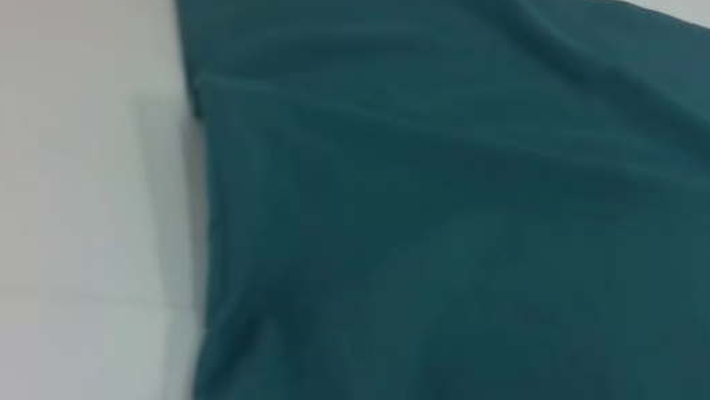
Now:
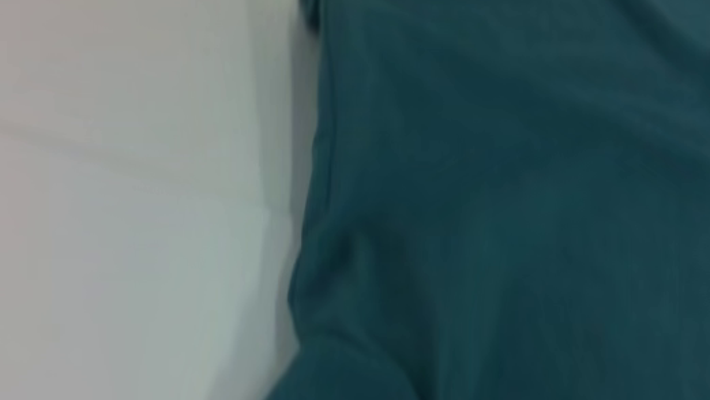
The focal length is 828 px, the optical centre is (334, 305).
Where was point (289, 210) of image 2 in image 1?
[191, 305]
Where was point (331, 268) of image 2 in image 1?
[234, 357]
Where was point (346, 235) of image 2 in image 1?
[247, 320]
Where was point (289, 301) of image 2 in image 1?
[194, 393]
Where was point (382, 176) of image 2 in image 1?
[280, 254]
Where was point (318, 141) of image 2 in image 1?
[210, 231]
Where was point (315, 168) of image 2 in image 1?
[210, 259]
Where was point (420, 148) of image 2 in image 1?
[319, 218]
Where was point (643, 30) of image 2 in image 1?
[541, 57]
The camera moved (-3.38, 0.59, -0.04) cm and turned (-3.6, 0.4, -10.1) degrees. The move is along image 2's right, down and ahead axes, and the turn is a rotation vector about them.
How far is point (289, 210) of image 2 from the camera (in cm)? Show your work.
In image 1: (191, 305)
Lens distortion: small
With the camera's turn undone = (191, 305) rotated by (3.6, -0.4, 10.1) degrees = (191, 227)
Disparity in x = 191 − 289 = -98 px
Pixels from centre = 191 − 334 = -143 px
Depth = (focal length × move right − pixels from centre × move ahead) / disparity = (828 × (-3.38) − (-143) × (-0.04)) / (-98) = (-2798.64 − 5.72) / (-98) = -2804.36 / (-98) = 28.6 cm
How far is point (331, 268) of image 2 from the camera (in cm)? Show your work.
In image 1: (234, 357)
Lens distortion: small
With the camera's turn undone = (234, 357) rotated by (3.6, -0.4, 10.1) degrees = (225, 286)
Disparity in x = 225 − 331 = -106 px
Pixels from centre = 225 − 334 = -109 px
Depth = (focal length × move right − pixels from centre × move ahead) / disparity = (828 × (-3.38) − (-109) × (-0.04)) / (-106) = (-2798.64 − 4.36) / (-106) = -2803 / (-106) = 26.4 cm
